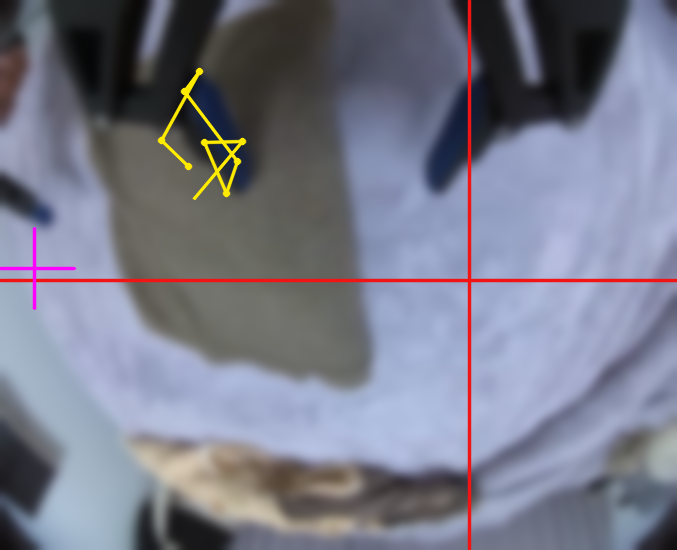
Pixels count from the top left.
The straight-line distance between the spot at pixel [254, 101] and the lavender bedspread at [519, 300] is ten inches.
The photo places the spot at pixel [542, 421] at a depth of twelve inches.
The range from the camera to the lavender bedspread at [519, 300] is eight inches.
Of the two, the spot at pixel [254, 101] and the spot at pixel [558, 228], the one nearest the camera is the spot at pixel [254, 101].
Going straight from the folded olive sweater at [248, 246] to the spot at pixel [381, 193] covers four inches.
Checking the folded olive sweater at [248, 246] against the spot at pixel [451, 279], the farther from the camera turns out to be the spot at pixel [451, 279].
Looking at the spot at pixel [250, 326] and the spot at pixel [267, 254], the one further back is the spot at pixel [250, 326].
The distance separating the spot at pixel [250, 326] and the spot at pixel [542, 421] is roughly eighteen inches.
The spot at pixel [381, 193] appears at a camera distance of seven inches.
